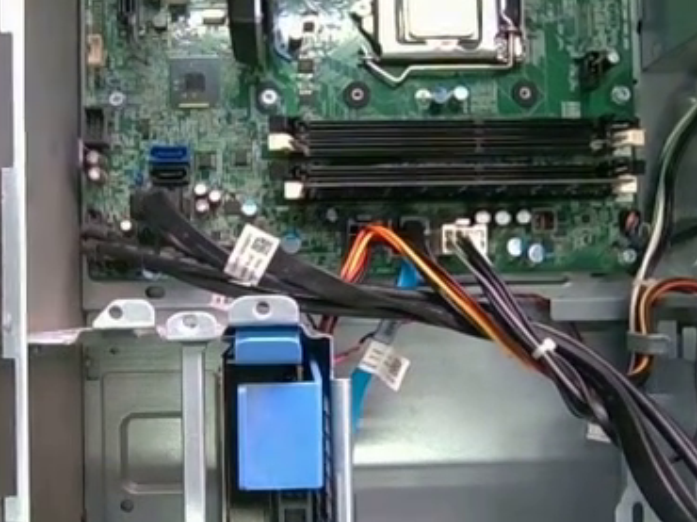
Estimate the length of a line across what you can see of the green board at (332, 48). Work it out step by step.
True size ≈ 23.5 cm
Opposite edges: (102, 48), (630, 48)
Size in pixels = 630 − 102 = 528 px
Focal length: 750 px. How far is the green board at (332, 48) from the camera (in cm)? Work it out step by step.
Distance from the camera = focal length × true size / size in pixels = 750 × 23.5 / 528 = 33.4 cm
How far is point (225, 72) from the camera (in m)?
0.327
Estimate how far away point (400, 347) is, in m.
0.343
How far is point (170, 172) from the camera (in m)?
0.321
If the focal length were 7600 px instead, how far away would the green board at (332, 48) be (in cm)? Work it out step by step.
Distance from the camera = focal length × true size / size in pixels = 7600 × 23.5 / 528 = 338.3 cm
